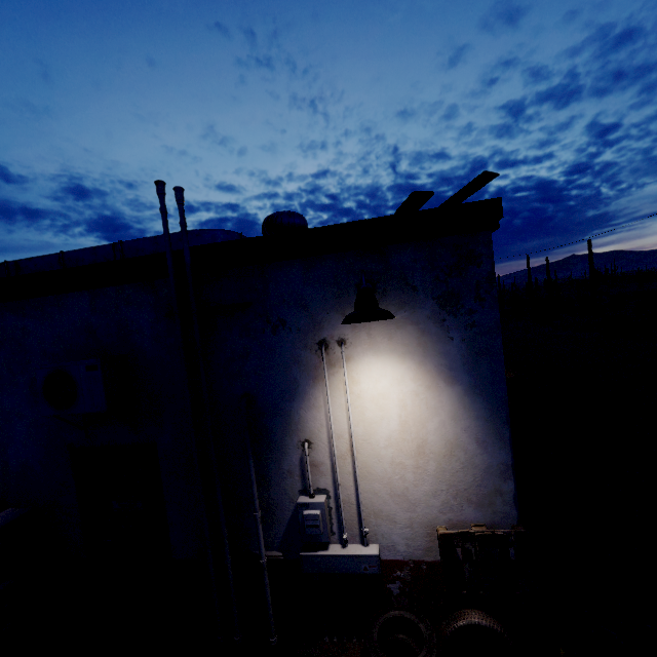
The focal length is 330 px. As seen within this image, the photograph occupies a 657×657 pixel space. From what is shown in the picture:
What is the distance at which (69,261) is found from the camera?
4895 millimetres

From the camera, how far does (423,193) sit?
2.80 meters

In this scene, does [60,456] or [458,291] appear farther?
[60,456]

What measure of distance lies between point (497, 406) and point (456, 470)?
75 centimetres

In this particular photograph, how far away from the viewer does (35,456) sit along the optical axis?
3.97 metres

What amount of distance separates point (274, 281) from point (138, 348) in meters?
1.75

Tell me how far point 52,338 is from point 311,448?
3.28 m

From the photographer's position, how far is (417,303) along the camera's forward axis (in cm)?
319

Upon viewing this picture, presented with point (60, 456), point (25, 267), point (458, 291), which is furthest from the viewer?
point (25, 267)

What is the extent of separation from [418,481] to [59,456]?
4.16 m

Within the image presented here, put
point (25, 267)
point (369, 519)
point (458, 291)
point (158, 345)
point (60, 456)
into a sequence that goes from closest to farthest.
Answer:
1. point (458, 291)
2. point (369, 519)
3. point (158, 345)
4. point (60, 456)
5. point (25, 267)

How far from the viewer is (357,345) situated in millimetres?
3297

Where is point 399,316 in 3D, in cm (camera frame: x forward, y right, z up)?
(322, 70, 12)

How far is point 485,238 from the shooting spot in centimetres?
306

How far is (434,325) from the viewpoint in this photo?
10.4 feet

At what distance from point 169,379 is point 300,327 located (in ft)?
5.23

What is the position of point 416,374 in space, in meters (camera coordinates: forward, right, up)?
(3.22, 0.86, -0.45)

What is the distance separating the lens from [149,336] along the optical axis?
365 cm

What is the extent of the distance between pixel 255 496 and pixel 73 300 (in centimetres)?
302

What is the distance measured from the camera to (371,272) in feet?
10.6

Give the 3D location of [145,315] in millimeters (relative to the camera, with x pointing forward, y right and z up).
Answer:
(3645, -2033, 142)

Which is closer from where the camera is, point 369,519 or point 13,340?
point 369,519

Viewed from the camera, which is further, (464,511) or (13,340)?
(13,340)
